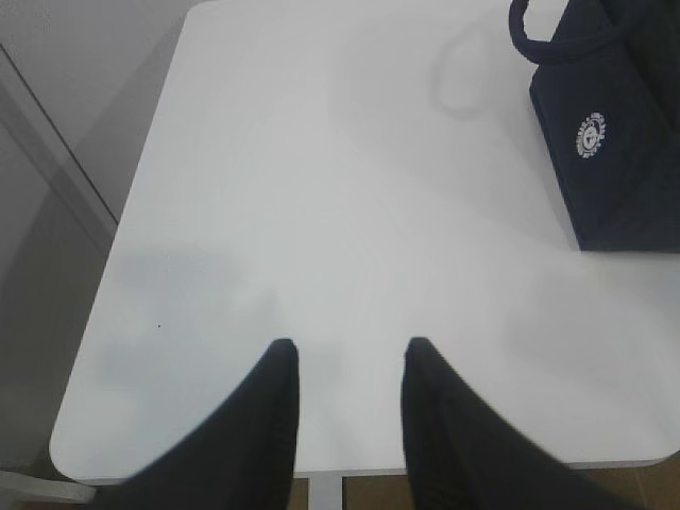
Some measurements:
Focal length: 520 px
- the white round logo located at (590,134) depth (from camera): 35.5 centimetres.
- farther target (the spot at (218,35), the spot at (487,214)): The spot at (218,35).
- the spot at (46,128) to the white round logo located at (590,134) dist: 66.0 centimetres.
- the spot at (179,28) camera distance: 63.8 centimetres.
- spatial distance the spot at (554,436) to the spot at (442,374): 24.1 centimetres.
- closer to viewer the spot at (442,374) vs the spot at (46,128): The spot at (442,374).
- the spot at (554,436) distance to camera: 29.9 centimetres.
